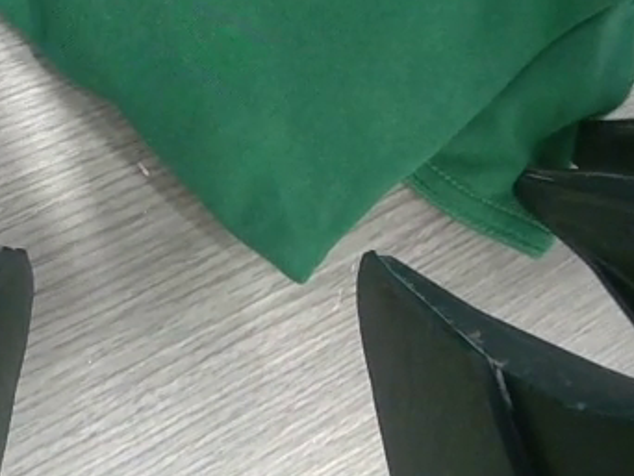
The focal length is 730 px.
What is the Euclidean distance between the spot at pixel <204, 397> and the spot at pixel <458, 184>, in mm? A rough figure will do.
Taking depth into account, the spot at pixel <204, 397> and the spot at pixel <458, 184> are 93 millimeters apart.

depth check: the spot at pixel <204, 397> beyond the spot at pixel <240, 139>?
yes

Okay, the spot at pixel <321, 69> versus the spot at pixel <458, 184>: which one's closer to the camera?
Weighing the spot at pixel <321, 69> against the spot at pixel <458, 184> for camera distance, the nearer is the spot at pixel <321, 69>.

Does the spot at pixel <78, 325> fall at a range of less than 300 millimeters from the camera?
yes

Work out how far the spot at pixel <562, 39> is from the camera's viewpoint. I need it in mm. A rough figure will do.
From the lens, the spot at pixel <562, 39> is about 197 millimeters away.

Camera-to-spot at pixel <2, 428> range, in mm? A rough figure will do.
The picture puts the spot at pixel <2, 428> at a depth of 127 millimeters.

